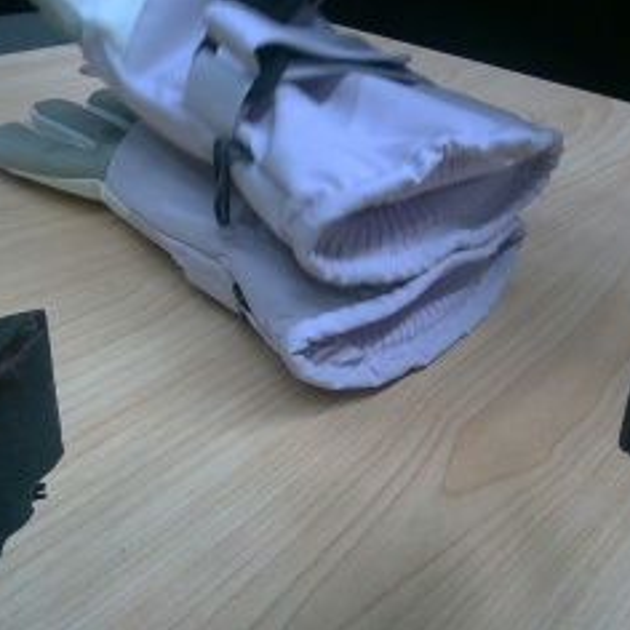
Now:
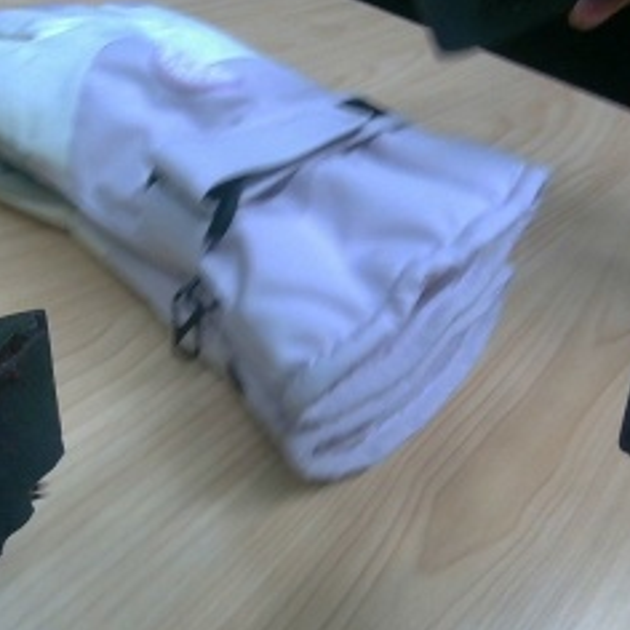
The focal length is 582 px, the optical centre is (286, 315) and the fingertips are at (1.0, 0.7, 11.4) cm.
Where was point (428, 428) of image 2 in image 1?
[446, 365]
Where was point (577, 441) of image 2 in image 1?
[616, 386]
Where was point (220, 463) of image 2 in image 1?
[239, 391]
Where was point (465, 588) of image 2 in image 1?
[492, 510]
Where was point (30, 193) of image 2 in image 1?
[71, 166]
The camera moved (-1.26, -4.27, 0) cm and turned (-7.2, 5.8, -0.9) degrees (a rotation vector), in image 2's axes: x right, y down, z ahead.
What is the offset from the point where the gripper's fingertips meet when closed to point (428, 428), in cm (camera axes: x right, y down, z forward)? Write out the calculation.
In image 1: (446, 365)
Lens distortion: small
Corrected for the turn = (446, 365) rotated by (7.2, -5.8, 0.9) degrees = (383, 293)
Disparity in y = 293 - 428 = -135 px
Pixels from centre = 293 - 315 = -22 px
Depth = (focal length × move down - pixels from centre × move ahead) / disparity = (582 × (-4.27) - (-22) × 0) / (-135) = (-2485.14 - 0) / (-135) = -2485.14 / (-135) = 18.4 cm
Right of the camera = (x - centre x) × depth / focal length = (428 - 286) × 18.4 / 582 = 4.5 cm
Down from the camera = (y - centre y) × depth / focal length = (428 - 315) × 18.4 / 582 = 3.6 cm
Offset = (right, down, depth) - fingertips = (4.5, 3.6, 18.4) - (1.0, 0.7, 11.4) = (3.5, 2.9, 7.0) cm
Would closing now pinch that exact spot? no
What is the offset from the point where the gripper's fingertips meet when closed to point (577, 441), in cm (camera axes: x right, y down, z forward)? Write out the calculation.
In image 1: (616, 386)
Lens distortion: small
Corrected for the turn = (616, 386) rotated by (7.2, -5.8, 0.9) degrees = (539, 315)
Disparity in y = 315 - 441 = -126 px
Pixels from centre = 315 - 315 = 0 px
Depth = (focal length × move down - pixels from centre × move ahead) / disparity = (582 × (-4.27) - 0 × 0) / (-126) = (-2485.14 - 0) / (-126) = -2485.14 / (-126) = 19.7 cm
Right of the camera = (x - centre x) × depth / focal length = (577 - 286) × 19.7 / 582 = 9.8 cm
Down from the camera = (y - centre y) × depth / focal length = (441 - 315) × 19.7 / 582 = 4.3 cm
Offset = (right, down, depth) - fingertips = (9.8, 4.3, 19.7) - (1.0, 0.7, 11.4) = (8.8, 3.6, 8.3) cm
Would closing now pinch that exact spot? no
